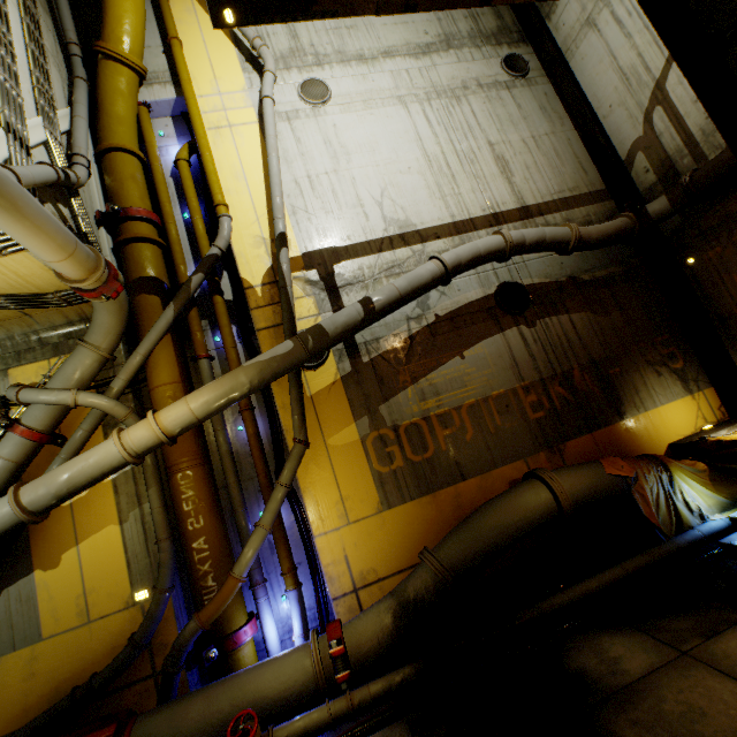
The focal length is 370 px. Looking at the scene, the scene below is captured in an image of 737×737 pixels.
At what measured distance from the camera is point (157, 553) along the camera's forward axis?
20.2ft

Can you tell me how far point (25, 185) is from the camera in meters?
4.47

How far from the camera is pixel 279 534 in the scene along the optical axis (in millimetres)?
6504

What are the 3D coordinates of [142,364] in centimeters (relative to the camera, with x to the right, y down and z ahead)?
(-405, -7, 660)

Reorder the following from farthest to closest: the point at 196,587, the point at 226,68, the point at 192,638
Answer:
the point at 226,68 → the point at 196,587 → the point at 192,638

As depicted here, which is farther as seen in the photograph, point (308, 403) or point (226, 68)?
point (226, 68)

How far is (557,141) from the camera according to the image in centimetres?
969

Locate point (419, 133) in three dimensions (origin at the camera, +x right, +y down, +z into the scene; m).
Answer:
(1.27, -5.84, 9.14)

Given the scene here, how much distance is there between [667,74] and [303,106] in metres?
7.93

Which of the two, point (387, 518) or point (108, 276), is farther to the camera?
point (387, 518)

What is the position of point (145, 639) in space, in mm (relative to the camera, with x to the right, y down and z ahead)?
(-3397, 4134, 5617)

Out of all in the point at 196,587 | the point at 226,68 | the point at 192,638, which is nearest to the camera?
the point at 192,638

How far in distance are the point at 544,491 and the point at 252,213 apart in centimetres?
785

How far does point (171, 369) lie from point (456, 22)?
472 inches

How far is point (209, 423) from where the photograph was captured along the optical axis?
7211 millimetres

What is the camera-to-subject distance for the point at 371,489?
270 inches

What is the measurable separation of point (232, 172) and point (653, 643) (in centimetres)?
1058

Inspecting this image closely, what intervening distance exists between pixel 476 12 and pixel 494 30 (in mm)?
792

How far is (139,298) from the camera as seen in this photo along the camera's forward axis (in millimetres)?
6938

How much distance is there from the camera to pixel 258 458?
6773mm

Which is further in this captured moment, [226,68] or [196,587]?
[226,68]

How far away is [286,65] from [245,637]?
12227mm

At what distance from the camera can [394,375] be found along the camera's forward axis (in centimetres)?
748
